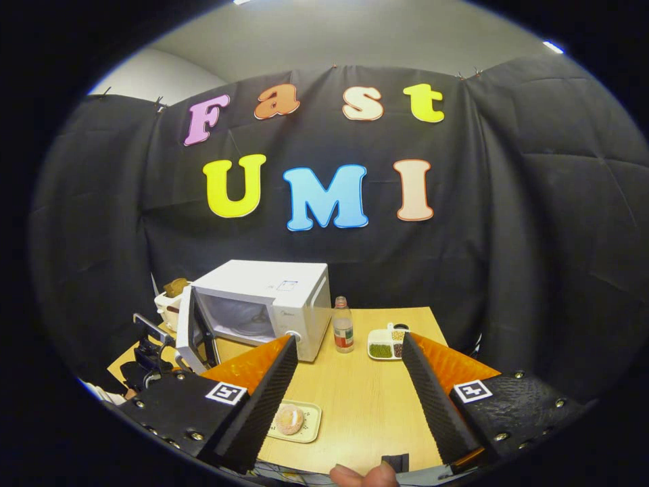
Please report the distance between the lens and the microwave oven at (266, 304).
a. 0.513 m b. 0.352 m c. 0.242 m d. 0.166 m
a

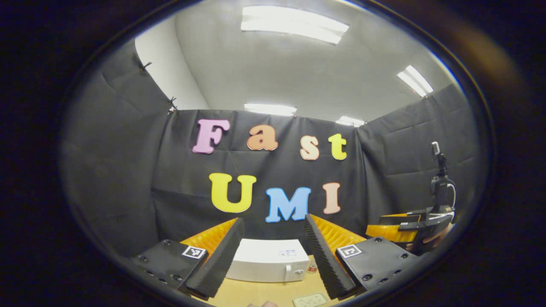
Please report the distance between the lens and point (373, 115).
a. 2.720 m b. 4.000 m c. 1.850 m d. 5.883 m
a

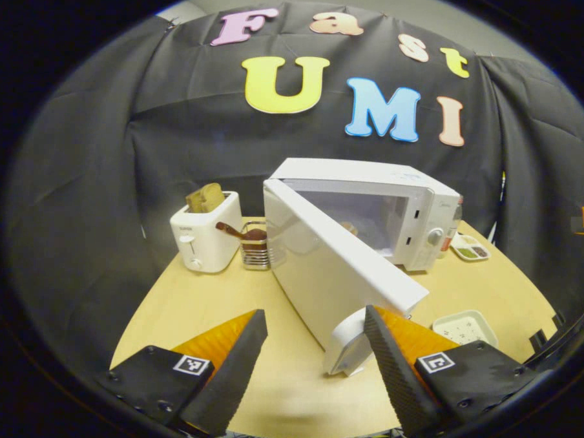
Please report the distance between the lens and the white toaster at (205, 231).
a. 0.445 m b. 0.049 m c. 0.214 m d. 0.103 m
a

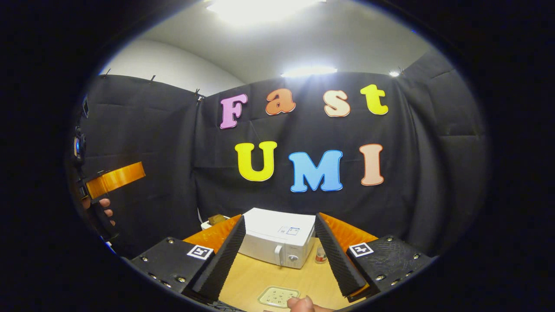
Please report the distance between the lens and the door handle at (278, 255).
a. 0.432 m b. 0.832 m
a

